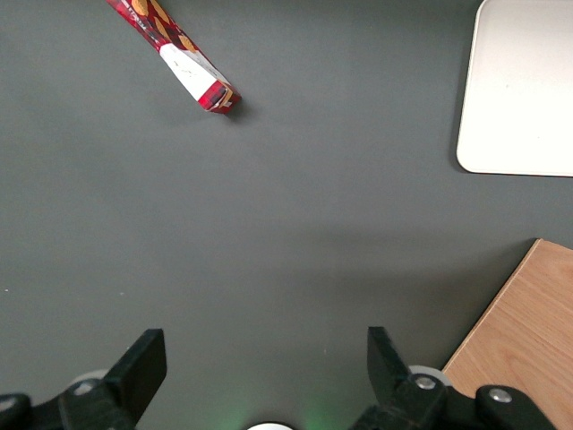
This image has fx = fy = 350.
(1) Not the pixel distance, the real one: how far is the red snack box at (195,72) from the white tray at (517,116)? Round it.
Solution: Around 0.49 metres, point to point.
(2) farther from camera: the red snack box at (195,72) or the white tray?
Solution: The white tray is deeper.
